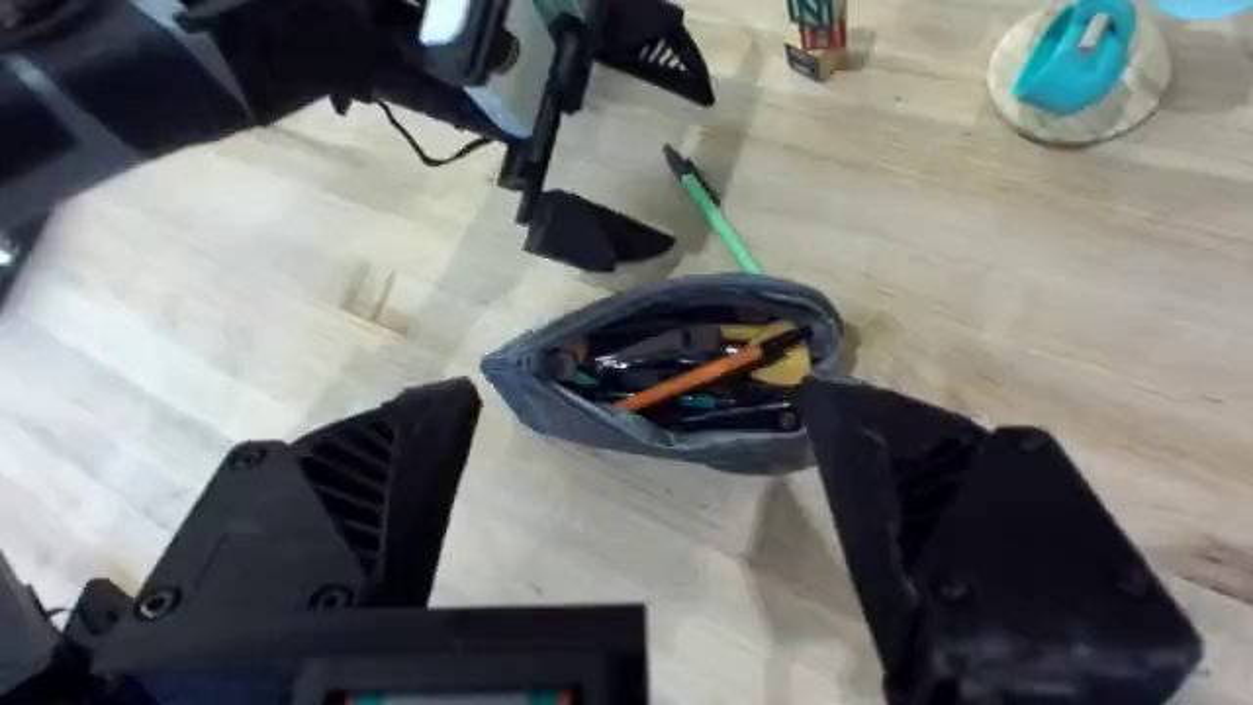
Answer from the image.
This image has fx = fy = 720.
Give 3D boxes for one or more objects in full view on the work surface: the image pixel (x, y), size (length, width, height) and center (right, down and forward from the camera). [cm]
- gray pencil pouch: [519, 371]; [20.2, 10.6, 9.6]; [2.4, 1.3, 44.4] cm

